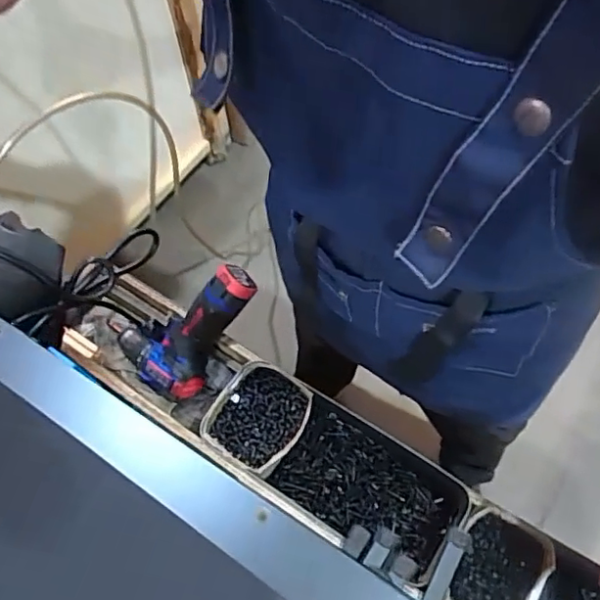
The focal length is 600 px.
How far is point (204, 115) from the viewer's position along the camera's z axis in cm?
155.0

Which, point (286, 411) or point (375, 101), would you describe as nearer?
point (375, 101)

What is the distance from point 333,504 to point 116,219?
0.959 meters

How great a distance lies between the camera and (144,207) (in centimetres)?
157.1

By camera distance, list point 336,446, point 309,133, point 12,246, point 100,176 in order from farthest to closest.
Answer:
point 100,176 > point 336,446 > point 12,246 > point 309,133

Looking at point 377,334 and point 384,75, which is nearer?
point 384,75

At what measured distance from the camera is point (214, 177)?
170.0cm

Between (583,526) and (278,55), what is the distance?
1.285m

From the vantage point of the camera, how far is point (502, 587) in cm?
64.6

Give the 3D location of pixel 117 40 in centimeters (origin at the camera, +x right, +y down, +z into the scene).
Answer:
(-36.8, -52.7, 126.6)

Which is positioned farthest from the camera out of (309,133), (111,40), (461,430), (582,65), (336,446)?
(111,40)

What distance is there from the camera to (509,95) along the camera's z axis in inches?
8.82

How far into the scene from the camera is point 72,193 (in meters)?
1.326

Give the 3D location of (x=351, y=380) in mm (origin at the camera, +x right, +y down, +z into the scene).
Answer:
(108, 165, 1205)

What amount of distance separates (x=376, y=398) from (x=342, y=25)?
1.050 metres

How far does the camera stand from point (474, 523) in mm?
655

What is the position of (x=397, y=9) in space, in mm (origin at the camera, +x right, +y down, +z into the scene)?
(39, -114, 239)

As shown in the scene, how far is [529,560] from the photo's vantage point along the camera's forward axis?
659mm

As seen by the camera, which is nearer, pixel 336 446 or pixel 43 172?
pixel 336 446

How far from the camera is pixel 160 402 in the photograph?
2.582ft

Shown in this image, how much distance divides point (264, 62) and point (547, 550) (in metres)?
0.595

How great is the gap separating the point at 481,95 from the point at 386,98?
0.157 feet

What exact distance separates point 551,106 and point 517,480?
3.955 ft
